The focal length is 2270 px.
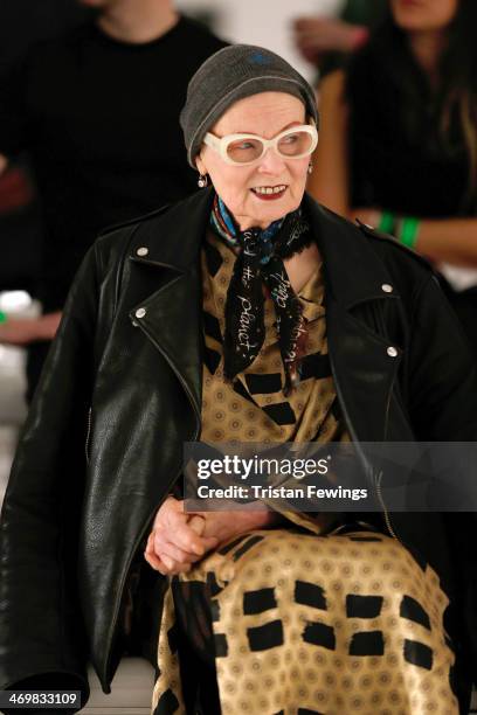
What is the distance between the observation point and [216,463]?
436cm

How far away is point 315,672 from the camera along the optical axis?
3.88 metres

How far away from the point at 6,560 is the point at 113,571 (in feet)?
0.86

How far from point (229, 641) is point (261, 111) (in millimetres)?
1091

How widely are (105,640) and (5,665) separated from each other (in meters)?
0.20

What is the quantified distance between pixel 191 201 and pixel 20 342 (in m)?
1.60

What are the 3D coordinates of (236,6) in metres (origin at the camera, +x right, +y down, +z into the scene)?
(0.00, -0.98, 6.34)

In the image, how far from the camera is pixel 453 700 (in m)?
3.87

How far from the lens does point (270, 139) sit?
4.33 meters

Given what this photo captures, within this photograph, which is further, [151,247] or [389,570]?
[151,247]

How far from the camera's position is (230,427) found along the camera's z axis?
4.42 meters

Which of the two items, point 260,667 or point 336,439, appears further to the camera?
point 336,439

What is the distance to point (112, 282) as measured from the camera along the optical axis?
4.71 m

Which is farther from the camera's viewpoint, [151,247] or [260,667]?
[151,247]

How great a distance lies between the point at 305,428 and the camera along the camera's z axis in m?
4.43

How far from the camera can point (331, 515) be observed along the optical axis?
4.40 m

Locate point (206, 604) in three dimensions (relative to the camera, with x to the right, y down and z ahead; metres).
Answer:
(-0.06, 0.45, 4.09)

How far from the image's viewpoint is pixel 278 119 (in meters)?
4.35

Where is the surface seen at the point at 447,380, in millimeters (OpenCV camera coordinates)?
(434, 47, 4719)

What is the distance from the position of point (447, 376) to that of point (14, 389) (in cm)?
193

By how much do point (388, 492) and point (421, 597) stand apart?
1.51ft
